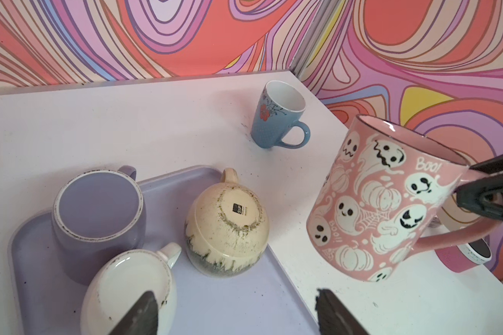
1. in terms of distance from the camera, is the black sticker farther or closer than the ghost mug at <389, 205>?
farther
2. Considering only the image, should the white mug at <126, 284> be slid left or right to align with the gripper?
right
3. If the gripper were moved to the right, would it end up farther from the ghost mug at <389, 205>? Reply YES or NO.
NO
4. Up or down: where is the lilac tray at <226, 331> in the image relative to the black sticker?
down
